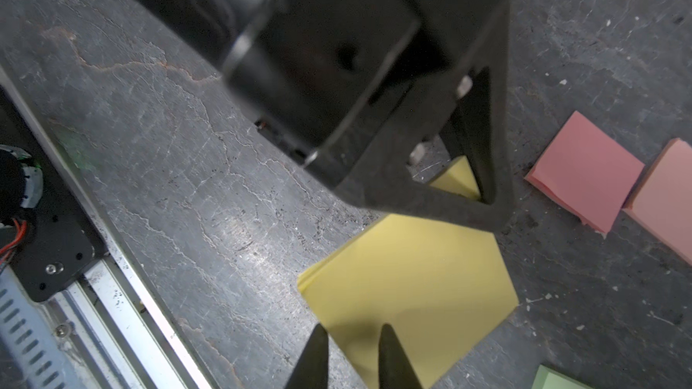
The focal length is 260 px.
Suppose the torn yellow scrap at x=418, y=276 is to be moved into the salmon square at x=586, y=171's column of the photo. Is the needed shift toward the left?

no

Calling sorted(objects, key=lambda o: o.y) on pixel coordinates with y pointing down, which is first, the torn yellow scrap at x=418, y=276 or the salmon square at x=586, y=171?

the salmon square

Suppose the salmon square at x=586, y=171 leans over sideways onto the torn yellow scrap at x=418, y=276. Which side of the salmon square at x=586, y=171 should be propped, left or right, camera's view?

left

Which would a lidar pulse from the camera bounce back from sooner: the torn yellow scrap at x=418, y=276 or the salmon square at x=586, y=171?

the torn yellow scrap

